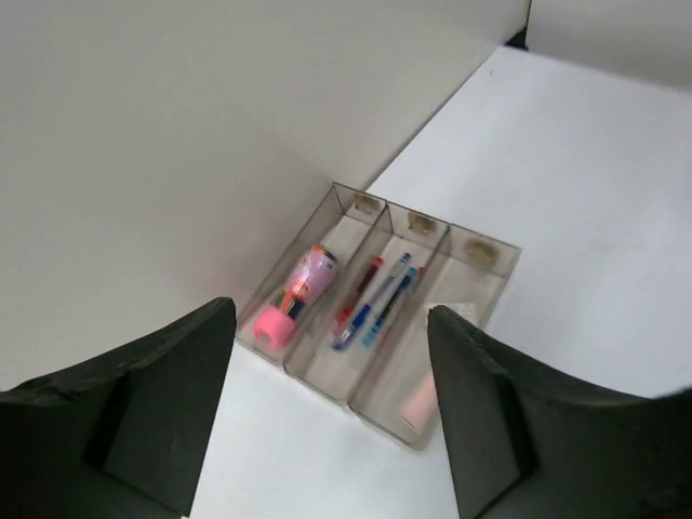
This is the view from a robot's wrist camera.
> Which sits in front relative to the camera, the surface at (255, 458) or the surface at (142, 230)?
The surface at (142, 230)
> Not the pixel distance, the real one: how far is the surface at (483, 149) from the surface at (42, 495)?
61.8 cm
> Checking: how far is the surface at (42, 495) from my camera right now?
6.2 cm
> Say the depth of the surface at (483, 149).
59.8 cm
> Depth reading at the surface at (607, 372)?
42.0 cm
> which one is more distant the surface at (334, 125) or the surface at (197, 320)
The surface at (334, 125)
